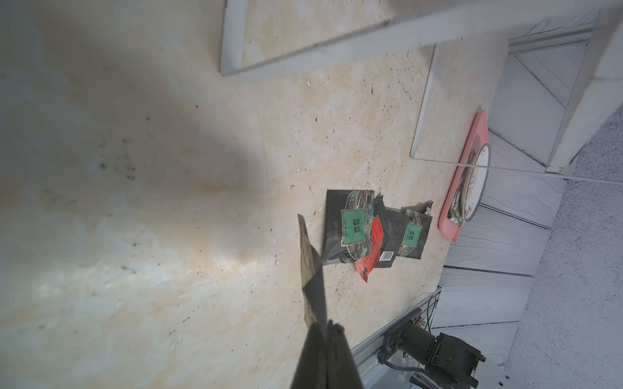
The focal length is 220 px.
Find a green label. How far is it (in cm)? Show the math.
Position in the image: (353, 216)
Opposite edges: (353, 209), (353, 243)
Span in the image = 243 − 209 = 34 px
True span ≈ 3.7 cm
Depth = focal length × true span ÷ span in the image = 220 × 3.7 ÷ 34 = 23.9 cm
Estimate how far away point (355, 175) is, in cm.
24.8
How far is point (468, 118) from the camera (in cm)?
49.7
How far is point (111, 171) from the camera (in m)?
0.10
